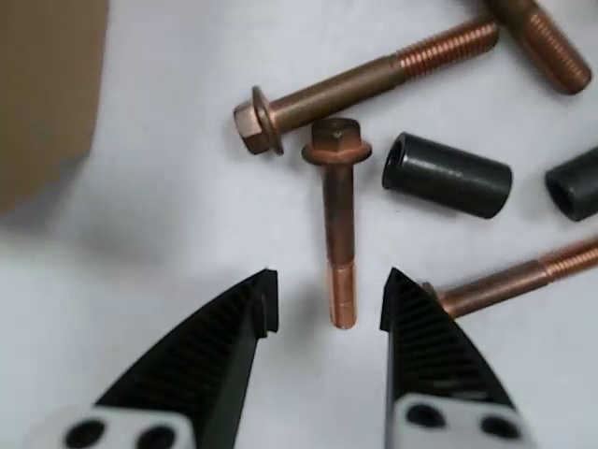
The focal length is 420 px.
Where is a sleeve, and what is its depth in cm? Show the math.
Location: (448, 174)
Opposite edges: (386, 158), (509, 196)
Size in the image = sqrt((509 - 386)**2 + (196 - 158)**2) = 129 px
Physical size ~ 3.7 cm
Distance = focal length * physical size / size in the image = 420 * 3.7 / 129 = 12.0 cm
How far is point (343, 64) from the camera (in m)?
0.13
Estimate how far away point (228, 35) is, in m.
0.12
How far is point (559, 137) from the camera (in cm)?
13.1
